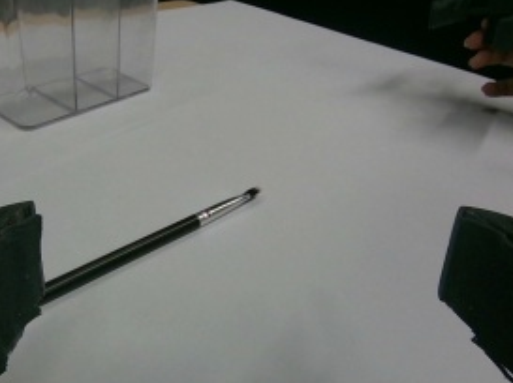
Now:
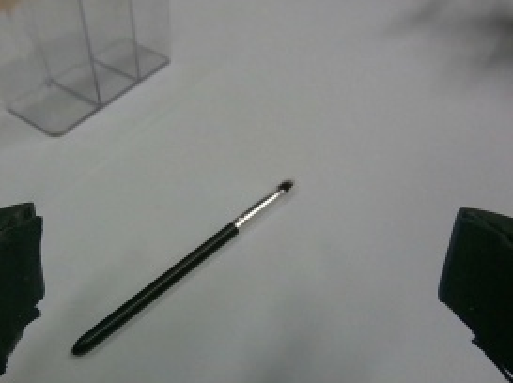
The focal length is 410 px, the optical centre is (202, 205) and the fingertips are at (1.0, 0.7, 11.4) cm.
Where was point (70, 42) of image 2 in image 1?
[57, 63]
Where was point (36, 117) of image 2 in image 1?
[10, 112]
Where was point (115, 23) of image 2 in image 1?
[102, 56]
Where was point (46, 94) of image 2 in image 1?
[24, 97]
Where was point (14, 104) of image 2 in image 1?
out of view
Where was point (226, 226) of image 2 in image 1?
[187, 218]
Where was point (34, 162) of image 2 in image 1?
[0, 149]
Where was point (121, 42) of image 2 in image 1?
[105, 69]
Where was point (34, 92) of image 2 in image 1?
[13, 94]
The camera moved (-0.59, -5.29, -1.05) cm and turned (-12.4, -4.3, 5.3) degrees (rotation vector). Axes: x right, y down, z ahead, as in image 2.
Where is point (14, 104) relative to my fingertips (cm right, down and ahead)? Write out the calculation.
In image 1: out of view, so can't triangulate
Depth ≈ 28.4 cm
Right of the camera ≈ -13.2 cm
Down from the camera ≈ -7.1 cm
Offset = (right, down, depth) - fingertips = (-13.2, -7.1, 28.4) - (1.0, 0.7, 11.4) = (-14.2, -7.8, 17.0) cm
Would closing now pinch that exact spot? no
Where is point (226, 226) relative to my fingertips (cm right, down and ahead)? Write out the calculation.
In image 1: (187, 218)
Lens distortion: small
Corrected for the turn = (187, 218) rotated by (12.4, 4.3, -5.3) degrees = (215, 128)
Parallax in y = 128 - 226 = -98 px
Pixels from centre = 128 - 205 = -77 px
Depth = (focal length · move down - pixels from centre · move ahead) / parallax = (410 · (-5.29) - (-77) · (-1.05)) / (-98) = (-2168.9 - 80.85) / (-98) = -2249.75 / (-98) = 23.0 cm
Right of the camera = (x - centre x) · depth / focal length = (226 - 202) · 23.0 / 410 = 1.3 cm
Down from the camera = (y - centre y) · depth / focal length = (226 - 205) · 23.0 / 410 = 1.2 cm
Offset = (right, down, depth) - fingertips = (1.3, 1.2, 23.0) - (1.0, 0.7, 11.4) = (0.3, 0.5, 11.6) cm
Would closing now pinch that exact spot? no
